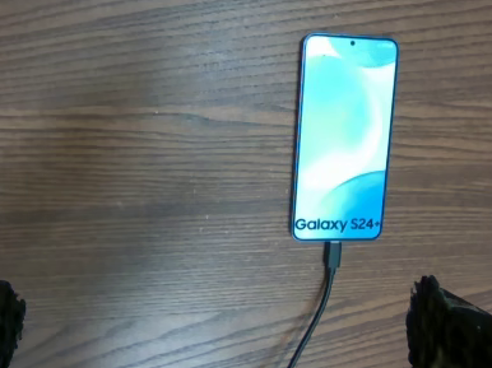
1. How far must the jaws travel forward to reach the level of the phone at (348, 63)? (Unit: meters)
Roughly 0.237m.
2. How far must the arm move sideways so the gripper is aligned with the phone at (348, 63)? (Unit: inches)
About 3.8in right.
